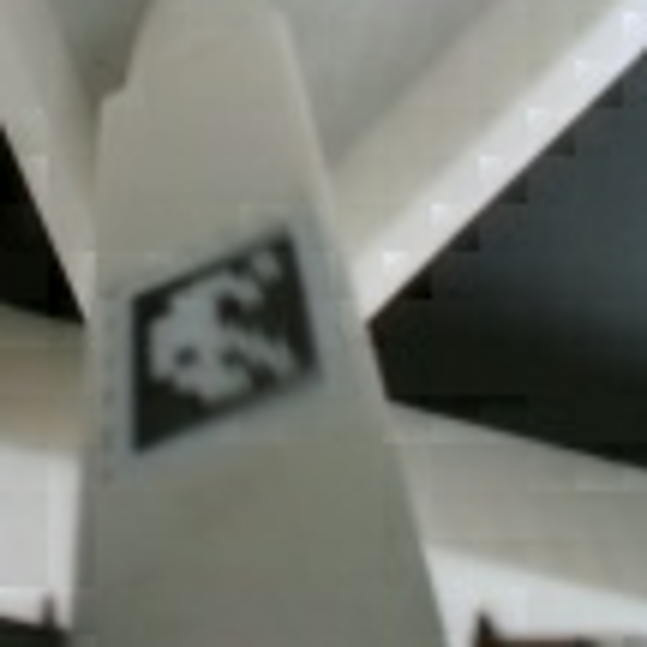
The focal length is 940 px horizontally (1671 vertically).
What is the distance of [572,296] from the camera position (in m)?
0.202

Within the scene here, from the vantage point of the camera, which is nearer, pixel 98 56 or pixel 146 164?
pixel 146 164

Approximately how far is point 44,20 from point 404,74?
0.069 meters

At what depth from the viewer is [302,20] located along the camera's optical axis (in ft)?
0.587

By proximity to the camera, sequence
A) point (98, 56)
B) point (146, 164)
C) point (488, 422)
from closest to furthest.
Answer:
point (146, 164) < point (98, 56) < point (488, 422)

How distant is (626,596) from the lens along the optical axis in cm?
18.8

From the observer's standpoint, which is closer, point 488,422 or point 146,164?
point 146,164

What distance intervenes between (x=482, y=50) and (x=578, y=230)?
0.104 feet

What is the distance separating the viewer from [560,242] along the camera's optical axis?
198 millimetres

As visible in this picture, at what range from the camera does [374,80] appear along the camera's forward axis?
0.604 ft

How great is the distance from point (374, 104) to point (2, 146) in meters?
0.072

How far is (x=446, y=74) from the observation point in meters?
0.184

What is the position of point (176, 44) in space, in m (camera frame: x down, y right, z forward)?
(-0.026, -0.024, 0.153)

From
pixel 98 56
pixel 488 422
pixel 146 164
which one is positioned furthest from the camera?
pixel 488 422

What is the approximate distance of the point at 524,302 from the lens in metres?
0.201

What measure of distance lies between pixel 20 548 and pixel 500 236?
10.0cm

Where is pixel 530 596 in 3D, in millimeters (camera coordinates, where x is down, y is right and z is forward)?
(28, 38, 185)

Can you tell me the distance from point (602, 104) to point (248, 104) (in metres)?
0.085

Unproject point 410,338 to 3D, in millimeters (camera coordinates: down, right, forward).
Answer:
(2, 18, 199)

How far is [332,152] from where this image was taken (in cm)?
18.7

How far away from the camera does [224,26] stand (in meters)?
0.155
